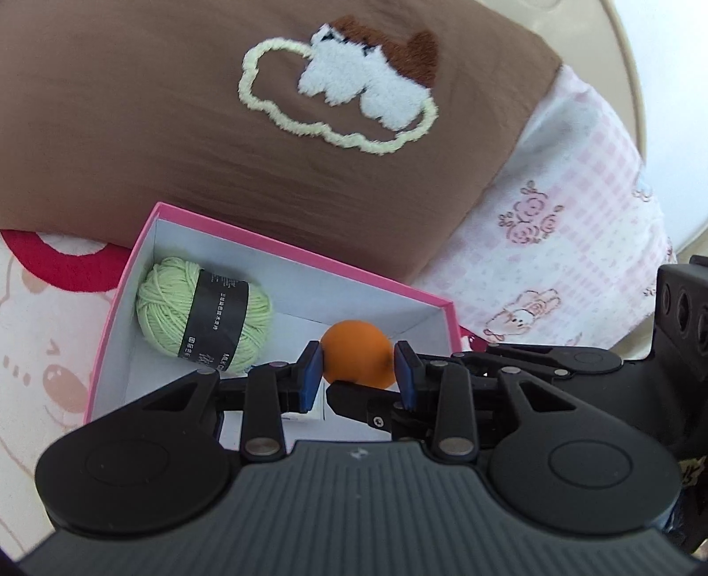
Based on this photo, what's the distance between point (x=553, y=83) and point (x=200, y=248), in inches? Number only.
14.7

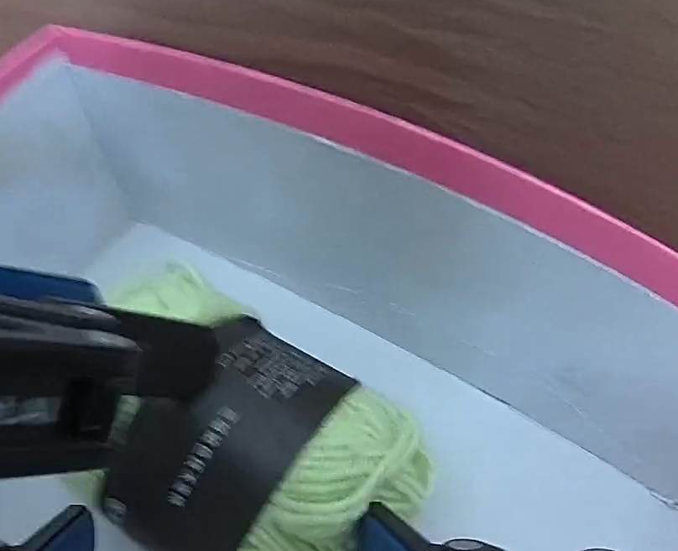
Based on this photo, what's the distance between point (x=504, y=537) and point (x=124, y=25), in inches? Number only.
9.1

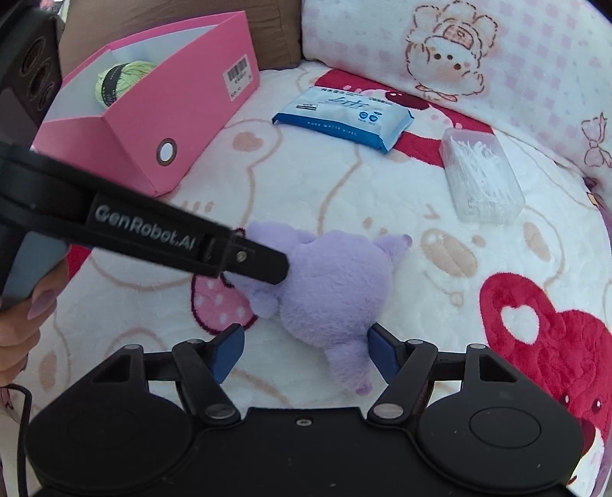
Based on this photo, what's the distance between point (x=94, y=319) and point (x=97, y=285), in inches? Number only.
1.3

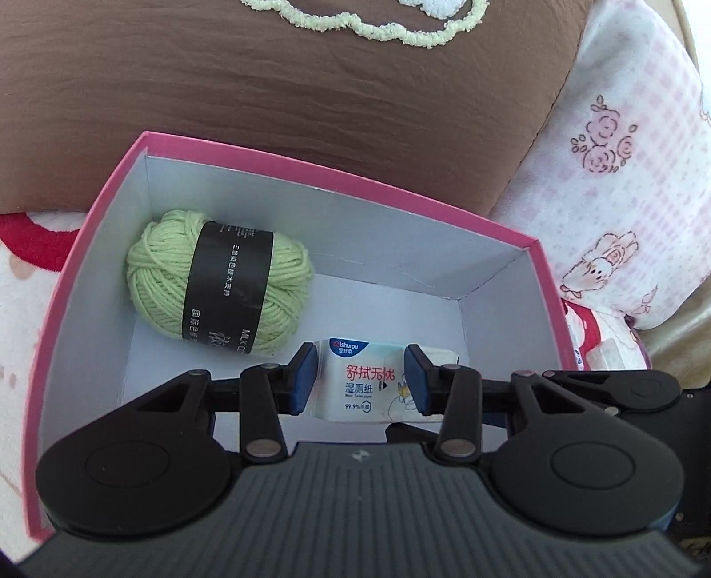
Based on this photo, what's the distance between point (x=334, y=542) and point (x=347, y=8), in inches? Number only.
8.7

